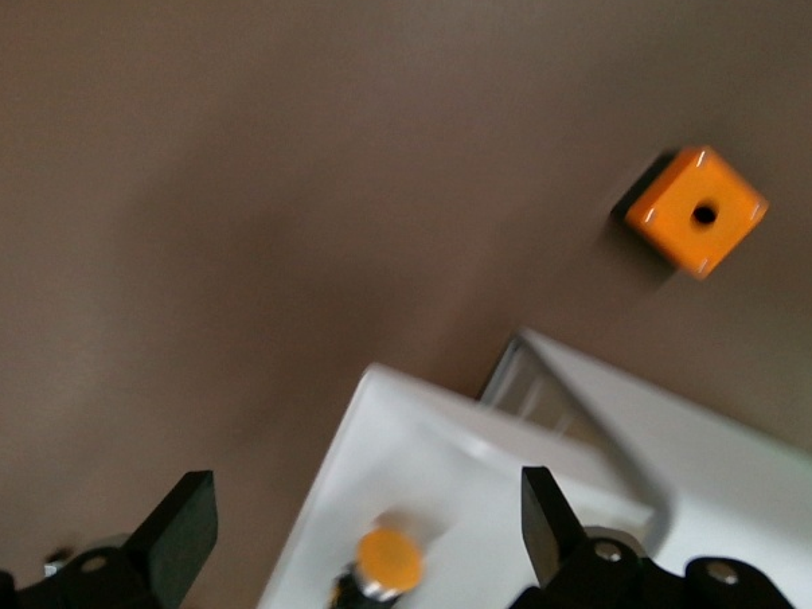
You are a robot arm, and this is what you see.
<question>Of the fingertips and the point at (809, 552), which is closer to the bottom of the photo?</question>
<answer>The point at (809, 552).</answer>
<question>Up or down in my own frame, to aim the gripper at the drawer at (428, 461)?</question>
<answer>Down.</answer>
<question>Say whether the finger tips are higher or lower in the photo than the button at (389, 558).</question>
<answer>Higher.</answer>
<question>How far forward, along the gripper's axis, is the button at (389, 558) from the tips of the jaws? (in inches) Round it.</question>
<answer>4 inches.</answer>
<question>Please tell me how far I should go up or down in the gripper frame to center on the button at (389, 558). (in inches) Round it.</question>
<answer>Down by 4 inches.</answer>
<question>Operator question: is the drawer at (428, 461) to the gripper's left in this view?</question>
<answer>No.</answer>
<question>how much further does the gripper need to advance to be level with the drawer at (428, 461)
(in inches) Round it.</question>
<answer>5 inches.</answer>
